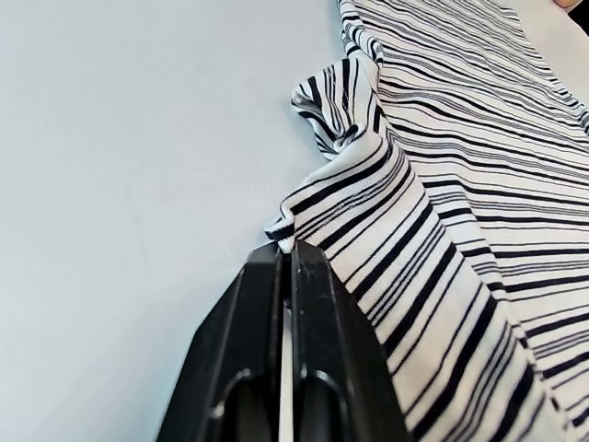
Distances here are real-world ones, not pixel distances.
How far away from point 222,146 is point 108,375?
3.61 inches

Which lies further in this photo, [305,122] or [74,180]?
[305,122]

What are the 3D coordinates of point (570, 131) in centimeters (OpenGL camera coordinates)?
(26.3, 10.1, -26.6)

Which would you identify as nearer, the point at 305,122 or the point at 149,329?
the point at 149,329

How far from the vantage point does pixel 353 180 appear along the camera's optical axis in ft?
0.40

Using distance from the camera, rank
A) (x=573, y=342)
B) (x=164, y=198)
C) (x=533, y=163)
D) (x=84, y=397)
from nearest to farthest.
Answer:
(x=84, y=397), (x=164, y=198), (x=573, y=342), (x=533, y=163)

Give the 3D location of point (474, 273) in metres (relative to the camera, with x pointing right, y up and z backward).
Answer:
(0.081, -0.017, -0.127)

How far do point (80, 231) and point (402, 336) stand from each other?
11.6 cm

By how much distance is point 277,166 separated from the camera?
127mm

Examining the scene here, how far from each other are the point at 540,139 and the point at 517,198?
0.09 meters

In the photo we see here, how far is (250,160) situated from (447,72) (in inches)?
7.32

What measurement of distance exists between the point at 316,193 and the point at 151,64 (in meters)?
0.10

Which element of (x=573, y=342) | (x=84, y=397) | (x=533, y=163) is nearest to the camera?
(x=84, y=397)

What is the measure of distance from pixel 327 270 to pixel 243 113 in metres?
0.10

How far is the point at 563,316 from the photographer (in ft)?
0.50

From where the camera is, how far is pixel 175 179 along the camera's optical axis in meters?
0.11

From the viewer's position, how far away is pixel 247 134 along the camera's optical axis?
129mm

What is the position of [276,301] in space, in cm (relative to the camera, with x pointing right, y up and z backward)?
(-0.5, -1.6, -6.6)

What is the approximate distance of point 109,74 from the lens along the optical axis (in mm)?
118

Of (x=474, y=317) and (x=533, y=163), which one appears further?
(x=533, y=163)

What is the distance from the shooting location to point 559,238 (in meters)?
0.18

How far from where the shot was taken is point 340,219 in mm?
113

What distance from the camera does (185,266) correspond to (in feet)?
0.32
